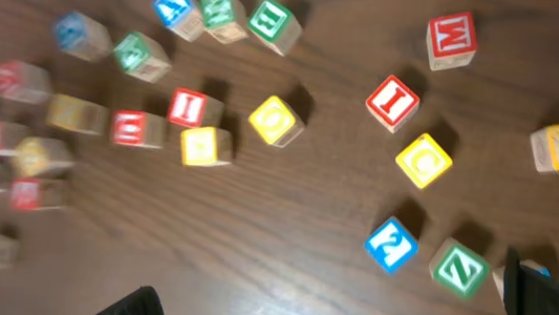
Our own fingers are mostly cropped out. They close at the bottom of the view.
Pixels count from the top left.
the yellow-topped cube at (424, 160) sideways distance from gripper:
Right by 74 millimetres.
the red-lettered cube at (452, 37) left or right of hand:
Right.
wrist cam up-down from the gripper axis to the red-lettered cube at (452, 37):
Up by 62 millimetres.
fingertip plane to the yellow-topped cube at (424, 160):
160 millimetres.
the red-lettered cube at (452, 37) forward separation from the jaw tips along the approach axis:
195 millimetres.
